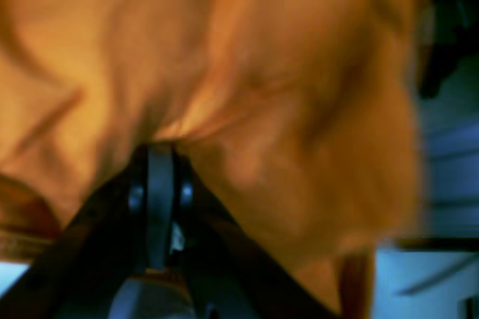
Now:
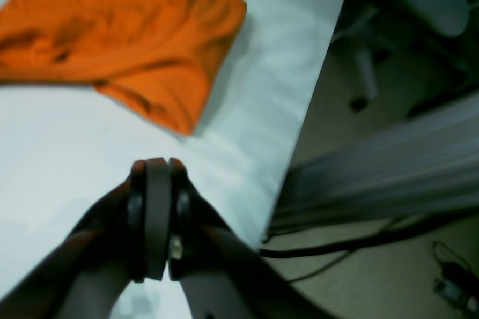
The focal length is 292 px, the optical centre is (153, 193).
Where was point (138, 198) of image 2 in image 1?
on the gripper
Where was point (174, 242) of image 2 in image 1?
on the gripper
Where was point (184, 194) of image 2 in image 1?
on the gripper
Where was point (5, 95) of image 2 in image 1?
out of view
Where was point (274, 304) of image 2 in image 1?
on the gripper
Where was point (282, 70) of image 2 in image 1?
out of view
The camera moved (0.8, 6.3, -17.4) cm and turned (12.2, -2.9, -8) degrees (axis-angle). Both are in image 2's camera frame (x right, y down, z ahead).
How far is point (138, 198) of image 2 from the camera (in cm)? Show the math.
Same point in image 1: it moves with the camera, so can't triangulate
Depth ≈ 9.6 cm
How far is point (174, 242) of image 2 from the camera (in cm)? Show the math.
Same point in image 1: it moves with the camera, so can't triangulate
Depth ≈ 9.8 cm
